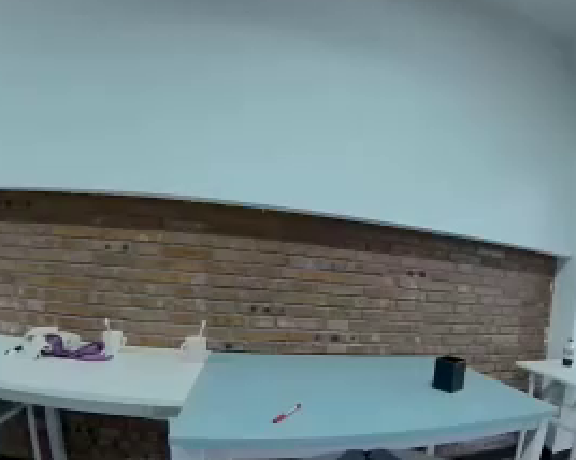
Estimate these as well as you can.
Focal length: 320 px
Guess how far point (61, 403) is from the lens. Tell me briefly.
78 centimetres, roughly.
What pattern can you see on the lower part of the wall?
It has rows of brownish bricks separated by lighter mortar lines.
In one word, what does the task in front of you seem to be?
Tidying
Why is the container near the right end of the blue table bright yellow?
It isn't yellow; the container near the right end of the blue table is black.
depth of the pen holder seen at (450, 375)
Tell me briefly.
About 93 centimetres.
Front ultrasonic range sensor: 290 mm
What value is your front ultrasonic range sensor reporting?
My front ultrasonic range sensor is reporting 290 mm.
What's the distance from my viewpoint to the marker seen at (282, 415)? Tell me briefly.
Around 77 centimetres.
